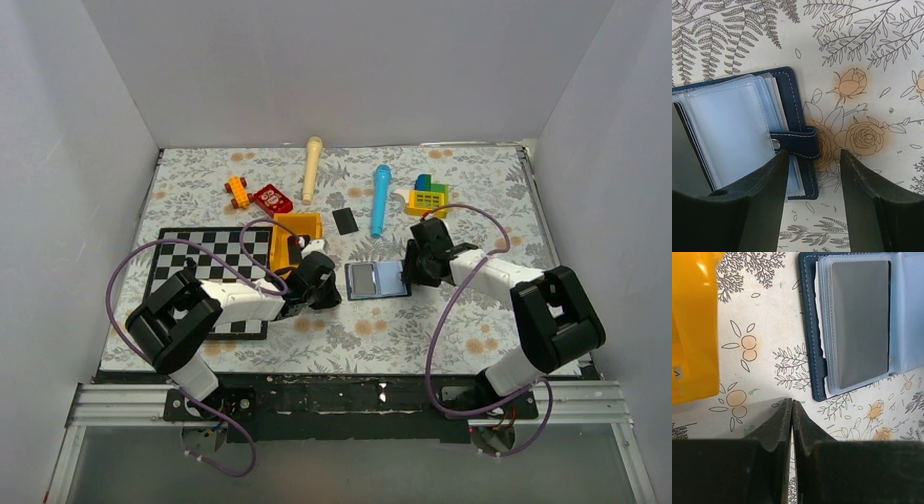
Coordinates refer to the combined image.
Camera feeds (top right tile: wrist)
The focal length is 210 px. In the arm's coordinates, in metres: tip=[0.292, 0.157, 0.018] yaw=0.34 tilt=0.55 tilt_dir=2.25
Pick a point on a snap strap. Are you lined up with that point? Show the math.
Snap strap: pixel (797, 142)
Spot straight below the gripper: (814, 155)
Error right in the picture ≈ -0.011 m
Error up in the picture ≈ 0.011 m
Picture right, in the arm's axes = (cos(yaw), sin(yaw)) = (cos(0.34), sin(0.34)) = (0.943, 0.333)
Picture up, in the arm's axes = (-sin(yaw), cos(yaw)) = (-0.333, 0.943)
Move = error right × picture right + error up × picture up = -0.011 × (0.943, 0.333) + 0.011 × (-0.333, 0.943) = (-0.014, 0.007) m
Goal = tip + move = (0.292, 0.157) + (-0.014, 0.007) = (0.278, 0.164) m
Distance to move = √((-0.014)² + 0.007²) = 0.016 m
Lined up (within 0.02 m)? 0.016 < 0.02, so yes
